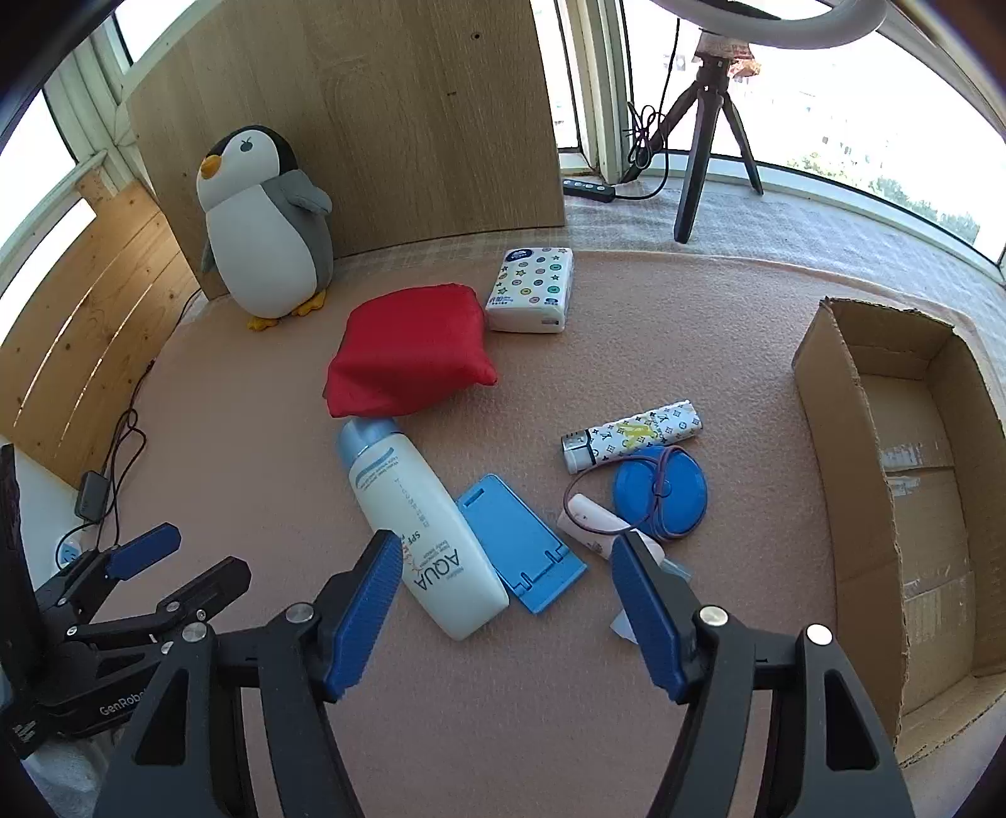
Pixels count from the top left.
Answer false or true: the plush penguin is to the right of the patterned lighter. false
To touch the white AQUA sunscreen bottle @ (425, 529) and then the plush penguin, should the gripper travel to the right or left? left
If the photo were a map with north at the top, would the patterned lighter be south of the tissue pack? yes
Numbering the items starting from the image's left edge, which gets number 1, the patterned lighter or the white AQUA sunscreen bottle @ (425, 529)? the white AQUA sunscreen bottle
